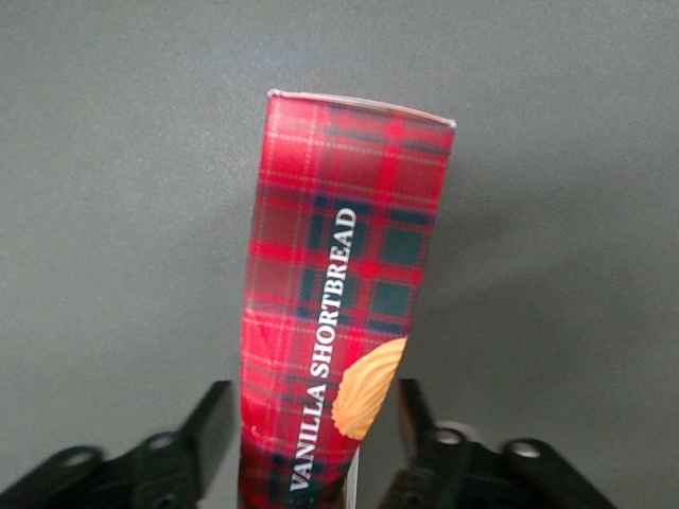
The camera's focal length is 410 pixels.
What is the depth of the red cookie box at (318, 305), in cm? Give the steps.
Physical size ≈ 4.0 cm
Edges: (244, 296), (411, 317)
Size in pixels = √((411 - 244)² + (317 - 296)²) = 168 px
Distance from the camera = focal length · physical size / size in pixels = 410 · 4.0 / 168 = 9.8 cm
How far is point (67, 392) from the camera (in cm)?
21.2
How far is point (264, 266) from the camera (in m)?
0.095
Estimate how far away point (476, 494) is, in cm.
10.1
